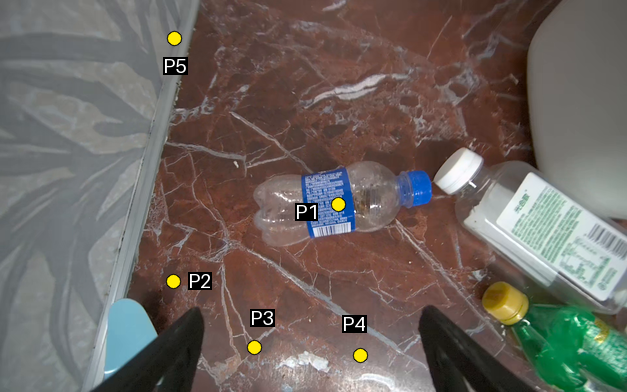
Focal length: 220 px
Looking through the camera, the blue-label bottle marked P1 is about 0.18 meters away.
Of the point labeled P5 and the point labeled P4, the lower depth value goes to the point labeled P4.
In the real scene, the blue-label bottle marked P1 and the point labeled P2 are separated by 0.21 meters, point to point.
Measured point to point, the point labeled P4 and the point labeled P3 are 0.11 meters apart.
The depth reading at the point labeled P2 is 0.25 meters.
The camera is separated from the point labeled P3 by 0.23 meters.
